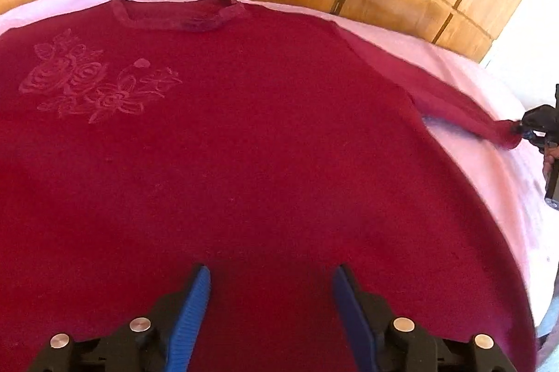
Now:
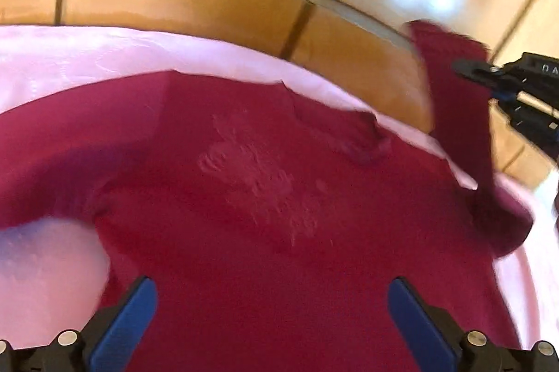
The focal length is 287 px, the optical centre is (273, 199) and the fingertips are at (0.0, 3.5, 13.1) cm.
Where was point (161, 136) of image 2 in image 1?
out of view
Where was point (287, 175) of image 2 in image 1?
[103, 65]
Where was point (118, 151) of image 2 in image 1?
out of view
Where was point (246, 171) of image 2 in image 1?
[61, 77]
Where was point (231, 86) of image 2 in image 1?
[63, 17]
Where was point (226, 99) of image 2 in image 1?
[53, 28]
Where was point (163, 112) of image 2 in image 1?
out of view
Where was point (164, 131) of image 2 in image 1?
out of view
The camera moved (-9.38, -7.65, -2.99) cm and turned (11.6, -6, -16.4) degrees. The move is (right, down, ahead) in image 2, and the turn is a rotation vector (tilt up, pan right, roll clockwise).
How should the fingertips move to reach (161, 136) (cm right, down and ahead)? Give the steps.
Same point in image 1: out of view, so can't triangulate
Estimated depth: about 19.3 cm
Right of the camera: about -8.1 cm
Down from the camera: about -4.6 cm
From the fingertips = (right, down, depth) - fingertips = (-8.1, -4.6, 19.3) - (0.0, 3.5, 13.1) = (-8.1, -8.1, 6.2) cm
Would closing now pinch that exact spot? no
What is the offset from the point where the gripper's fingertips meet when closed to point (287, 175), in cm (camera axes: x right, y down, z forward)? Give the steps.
Same point in image 1: (103, 65)
Lens distortion: too large to triangulate
Estimated depth: about 22.7 cm
Right of the camera = (x - centre x) * depth / focal length = (287 - 273) * 22.7 / 287 = 1.1 cm
Down from the camera = (y - centre y) * depth / focal length = (175 - 199) * 22.7 / 287 = -1.9 cm
From the fingertips = (right, down, depth) - fingertips = (1.1, -1.9, 22.7) - (0.0, 3.5, 13.1) = (1.1, -5.4, 9.6) cm
Would closing now pinch that exact spot? no
